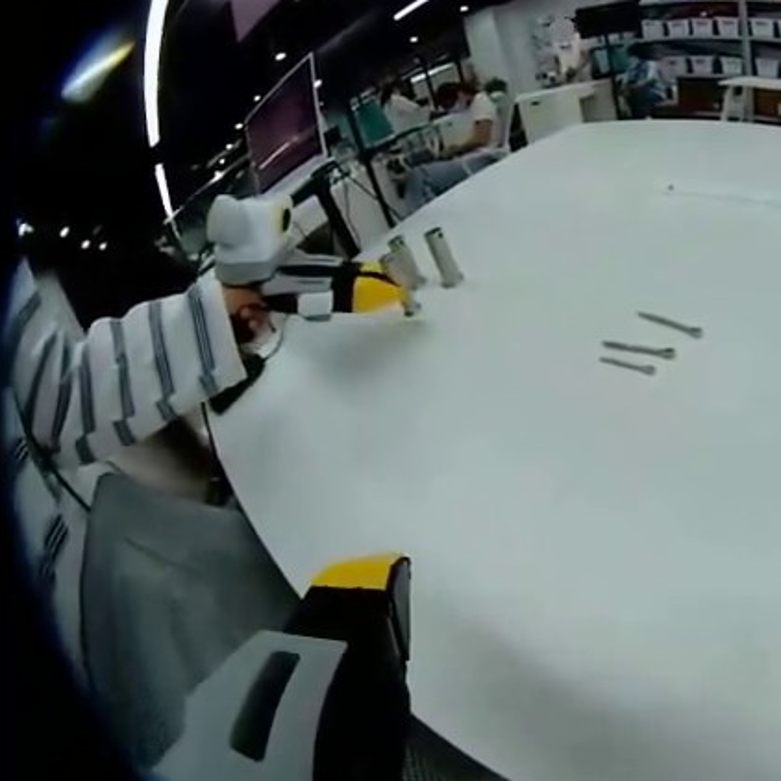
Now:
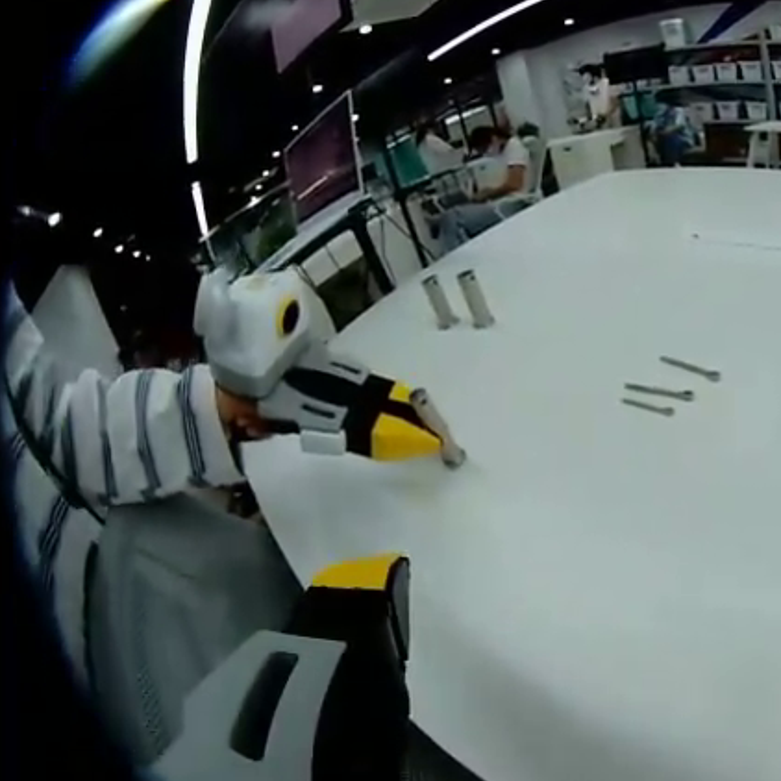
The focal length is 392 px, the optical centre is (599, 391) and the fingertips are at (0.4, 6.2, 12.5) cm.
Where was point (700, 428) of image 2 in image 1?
[681, 388]
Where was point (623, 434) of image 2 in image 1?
[602, 396]
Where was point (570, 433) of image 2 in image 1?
[548, 395]
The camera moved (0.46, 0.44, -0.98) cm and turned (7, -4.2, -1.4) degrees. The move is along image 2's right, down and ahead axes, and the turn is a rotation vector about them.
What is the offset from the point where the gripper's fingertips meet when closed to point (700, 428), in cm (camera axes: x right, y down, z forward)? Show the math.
Match in image 1: (681, 388)
Lens distortion: too large to triangulate
Depth by eye ≈ 25.0 cm
Right of the camera ≈ 6.6 cm
Down from the camera ≈ 2.4 cm
Offset = (right, down, depth) − fingertips = (6.6, 2.4, 25.0) − (0.4, 6.2, 12.5) = (6.2, -3.8, 12.5) cm
Between the fingers? no
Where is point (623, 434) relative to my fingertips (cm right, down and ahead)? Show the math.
Match in image 1: (602, 396)
Lens distortion: too large to triangulate
Depth by eye ≈ 25.9 cm
Right of the camera = (x − centre x) × depth ÷ focal length = (623 − 599) × 25.9 ÷ 392 = 1.6 cm
Down from the camera = (y − centre y) × depth ÷ focal length = (434 − 391) × 25.9 ÷ 392 = 2.8 cm
Offset = (right, down, depth) − fingertips = (1.6, 2.8, 25.9) − (0.4, 6.2, 12.5) = (1.2, -3.4, 13.4) cm
Between the fingers? no
